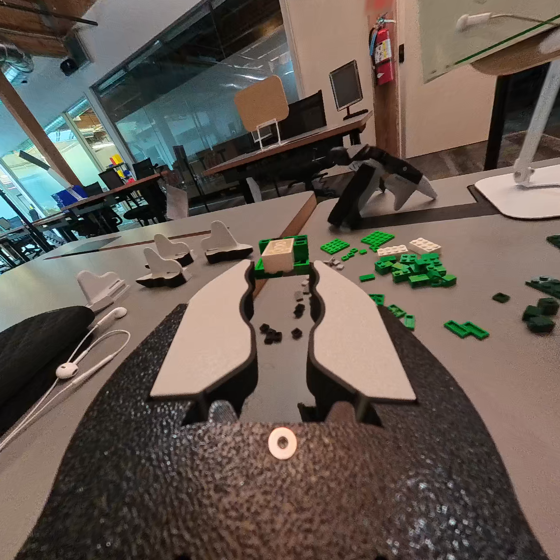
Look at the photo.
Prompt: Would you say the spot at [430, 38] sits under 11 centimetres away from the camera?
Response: nope

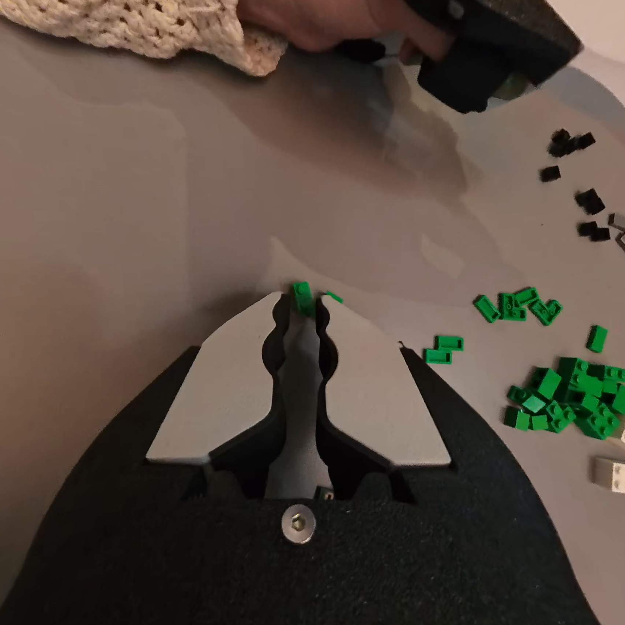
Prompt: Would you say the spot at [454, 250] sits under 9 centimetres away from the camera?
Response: nope

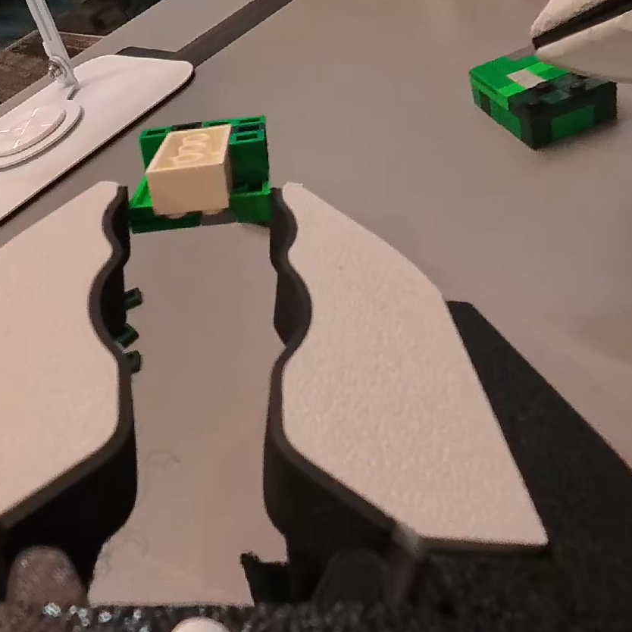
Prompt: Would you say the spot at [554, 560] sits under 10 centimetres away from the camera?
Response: yep

